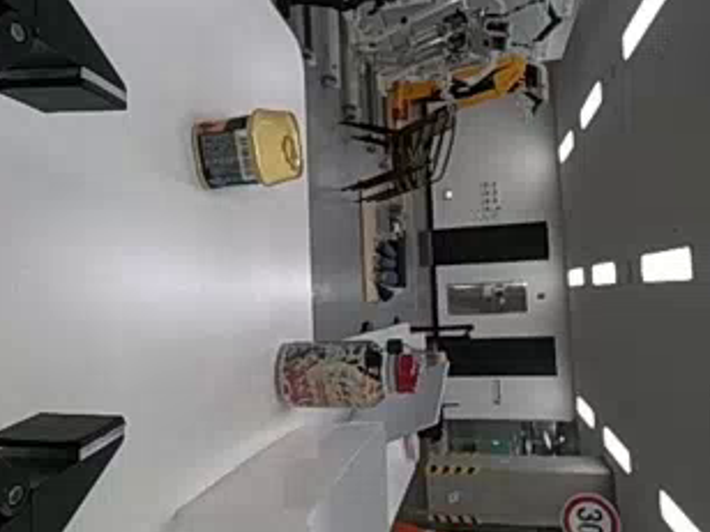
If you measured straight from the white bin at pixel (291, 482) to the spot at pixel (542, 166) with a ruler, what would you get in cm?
992 cm.
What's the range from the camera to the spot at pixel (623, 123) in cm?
597 cm.
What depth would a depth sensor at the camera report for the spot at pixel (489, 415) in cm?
973 cm.
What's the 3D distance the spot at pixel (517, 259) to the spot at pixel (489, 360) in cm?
203 cm.
